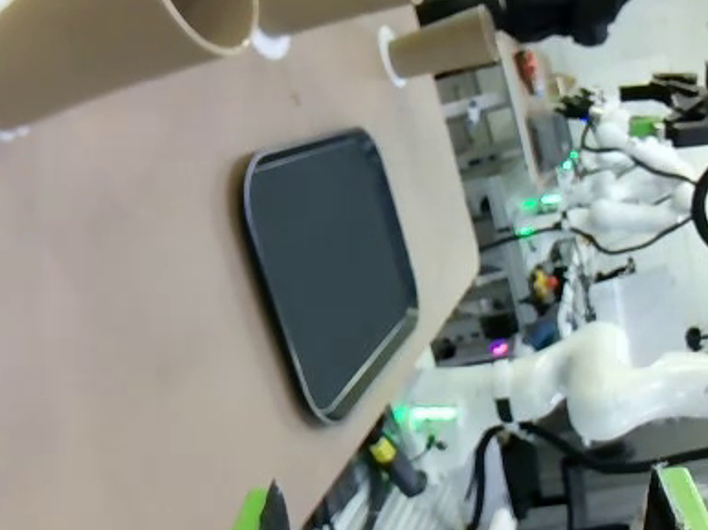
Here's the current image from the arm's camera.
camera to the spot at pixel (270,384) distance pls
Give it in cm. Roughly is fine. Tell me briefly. I'd estimate 55 centimetres.
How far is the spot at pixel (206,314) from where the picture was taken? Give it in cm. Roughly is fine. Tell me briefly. 50 centimetres from the camera.
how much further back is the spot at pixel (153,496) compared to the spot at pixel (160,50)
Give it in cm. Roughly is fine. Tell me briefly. by 13 centimetres
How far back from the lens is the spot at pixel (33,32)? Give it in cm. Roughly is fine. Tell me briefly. Depth: 28 centimetres.
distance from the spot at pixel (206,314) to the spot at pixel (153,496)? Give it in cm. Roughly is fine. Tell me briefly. My estimate is 15 centimetres.
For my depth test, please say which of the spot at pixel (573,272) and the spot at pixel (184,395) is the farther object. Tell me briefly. The spot at pixel (573,272), it's more distant.
